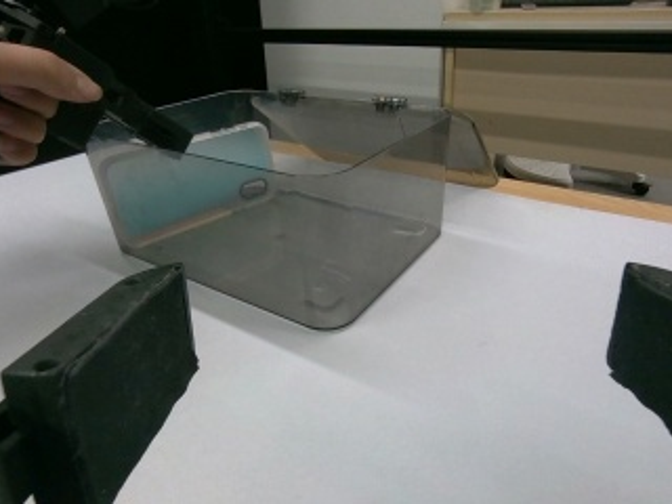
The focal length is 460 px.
<question>Across, is the box near x=290, y=211 bigger than 0.4 meters? Yes or no?</question>
<answer>no</answer>
<question>What's the range from the camera to the box near x=290, y=211, in meters? Use a full sentence.</question>
<answer>In camera coordinates, the box near x=290, y=211 has a depth of 0.237 meters.</answer>
